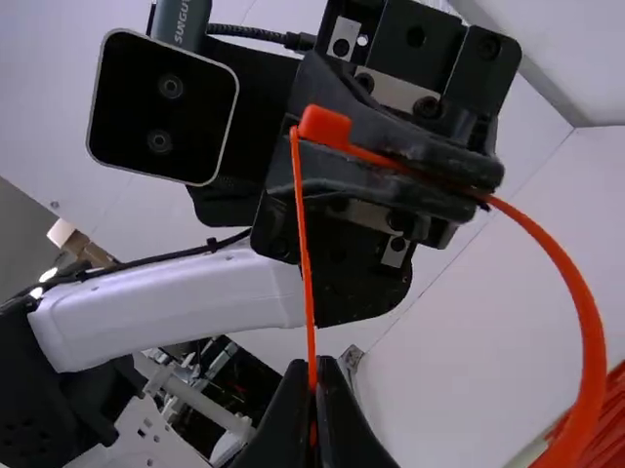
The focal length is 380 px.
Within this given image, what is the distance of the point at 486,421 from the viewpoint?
46.8cm

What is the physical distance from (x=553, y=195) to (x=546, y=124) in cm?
16.6

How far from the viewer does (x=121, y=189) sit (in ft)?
2.43

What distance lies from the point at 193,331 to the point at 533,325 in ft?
1.49

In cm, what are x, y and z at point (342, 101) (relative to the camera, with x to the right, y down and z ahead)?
(0.7, -3.3, 9.1)

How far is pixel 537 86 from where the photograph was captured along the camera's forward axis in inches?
28.07

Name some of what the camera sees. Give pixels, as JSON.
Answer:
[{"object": "cable tie", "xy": [303, 243]}]

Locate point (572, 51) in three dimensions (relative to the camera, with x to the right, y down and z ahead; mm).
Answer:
(412, -298, 602)

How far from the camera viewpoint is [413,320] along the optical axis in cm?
75.4

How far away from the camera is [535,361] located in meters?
0.47

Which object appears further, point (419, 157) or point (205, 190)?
point (205, 190)

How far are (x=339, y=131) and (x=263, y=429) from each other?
0.170ft

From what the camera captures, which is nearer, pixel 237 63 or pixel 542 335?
pixel 237 63

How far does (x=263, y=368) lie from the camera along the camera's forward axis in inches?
71.44

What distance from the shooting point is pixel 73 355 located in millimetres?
249

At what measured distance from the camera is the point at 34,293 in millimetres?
259

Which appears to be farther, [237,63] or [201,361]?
[201,361]

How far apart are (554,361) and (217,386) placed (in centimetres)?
159.8
